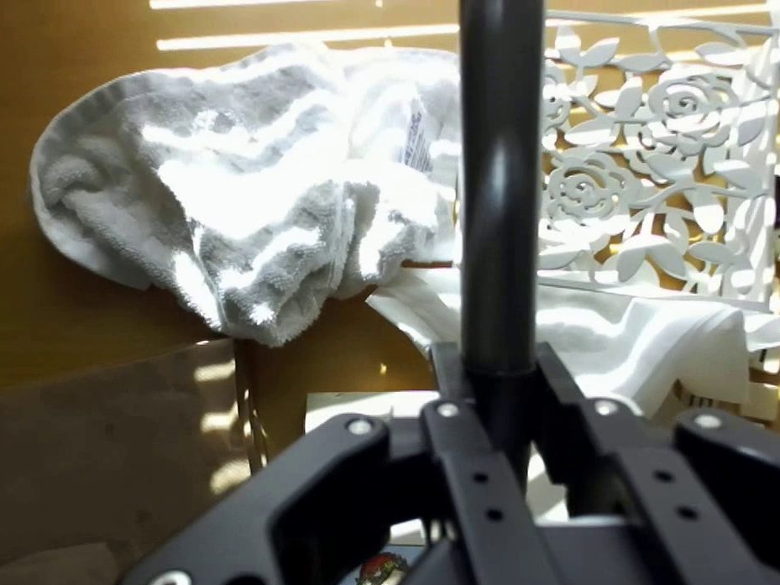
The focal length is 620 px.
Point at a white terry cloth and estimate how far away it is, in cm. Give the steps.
Position in the image: (254, 185)
Edge pixels: (240, 61), (254, 339)
Apparent size = sqrt((254 - 240)^2 + (339 - 61)^2) = 278 px
Real size ≈ 14.6 cm
Distance = focal length * real size / apparent size = 620 * 14.6 / 278 = 32.6 cm
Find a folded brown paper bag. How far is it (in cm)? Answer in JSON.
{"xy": [70, 470], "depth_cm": 31.8}
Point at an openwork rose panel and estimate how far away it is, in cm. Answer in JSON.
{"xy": [683, 106], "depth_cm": 32.5}
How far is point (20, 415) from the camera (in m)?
0.322
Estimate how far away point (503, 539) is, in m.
0.082
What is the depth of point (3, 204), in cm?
35.3
